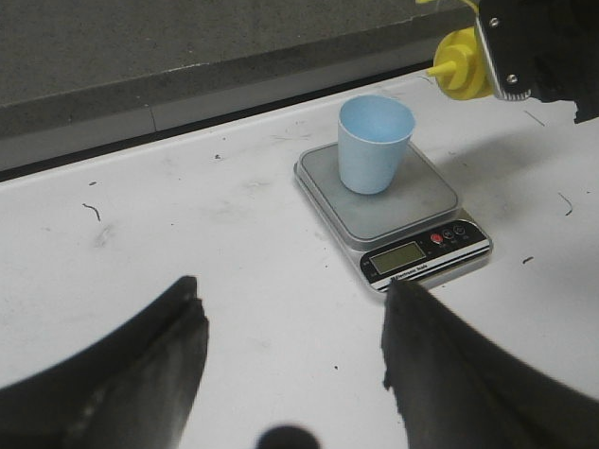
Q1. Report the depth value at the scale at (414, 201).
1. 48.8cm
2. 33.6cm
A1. 1.

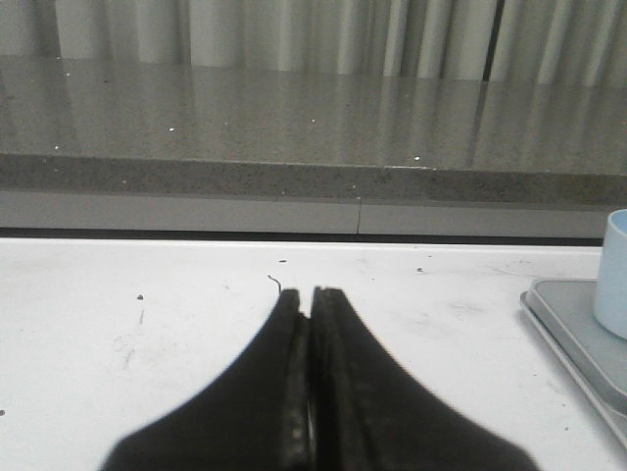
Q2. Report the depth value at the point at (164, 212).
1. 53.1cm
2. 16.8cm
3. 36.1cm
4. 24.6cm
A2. 1.

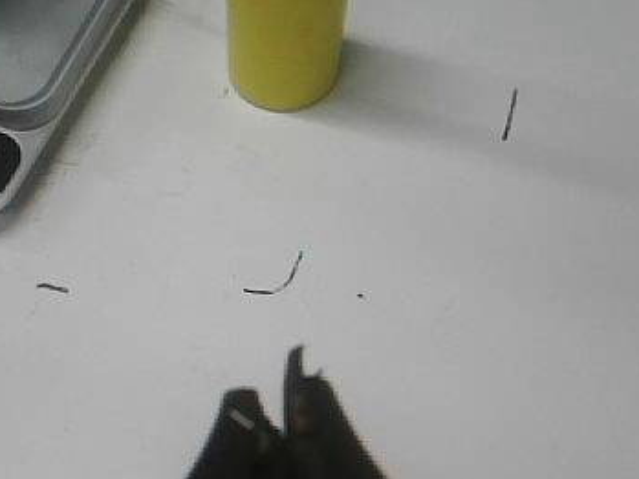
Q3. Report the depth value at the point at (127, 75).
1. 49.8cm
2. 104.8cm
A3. 1.

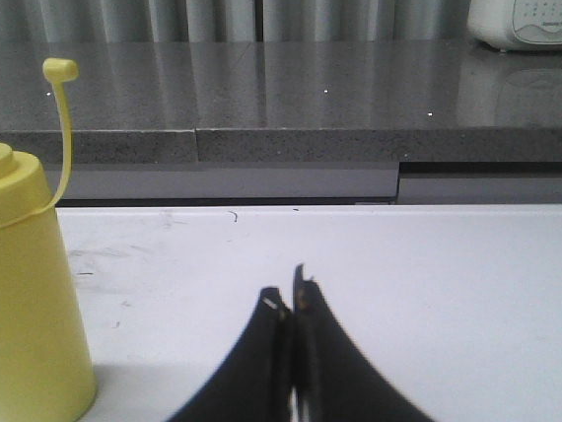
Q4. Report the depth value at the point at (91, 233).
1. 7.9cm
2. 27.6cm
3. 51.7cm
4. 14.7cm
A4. 3.

